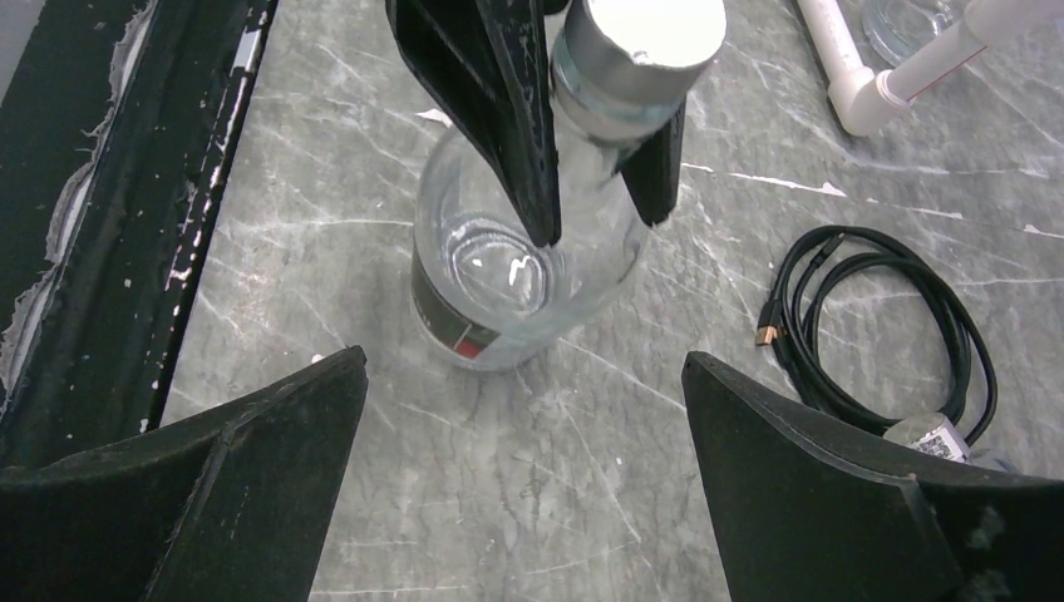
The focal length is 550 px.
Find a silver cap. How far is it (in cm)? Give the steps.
Location: (644, 43)
Endpoints: (571, 52), (714, 52)
Span in the image = 714 - 571 = 143 px
Actual span: about 2.9 cm
Depth = focal length * actual span / span in the image = 550 * 2.9 / 143 = 11.2 cm
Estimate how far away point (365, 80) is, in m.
0.361
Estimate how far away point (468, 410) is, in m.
0.315
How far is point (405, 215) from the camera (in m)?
0.341
